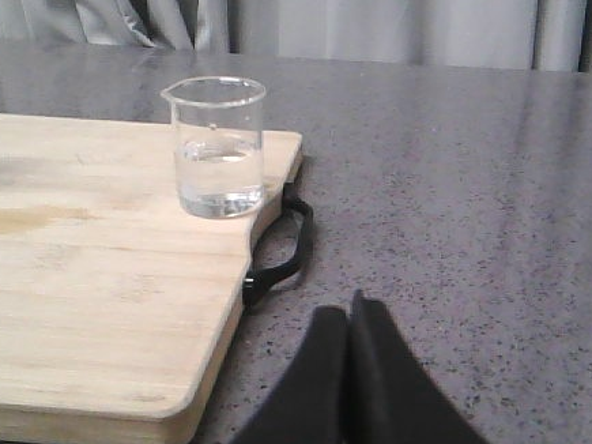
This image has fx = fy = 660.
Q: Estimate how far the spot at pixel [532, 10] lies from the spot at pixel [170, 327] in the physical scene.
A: 59.1 cm.
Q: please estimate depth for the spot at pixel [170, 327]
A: 25.7 cm.
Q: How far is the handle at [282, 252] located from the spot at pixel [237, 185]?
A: 4.2 cm.
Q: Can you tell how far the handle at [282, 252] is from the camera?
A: 34.7 cm.
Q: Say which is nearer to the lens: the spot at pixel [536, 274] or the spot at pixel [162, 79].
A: The spot at pixel [536, 274].
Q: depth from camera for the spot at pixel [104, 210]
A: 35.2 cm.
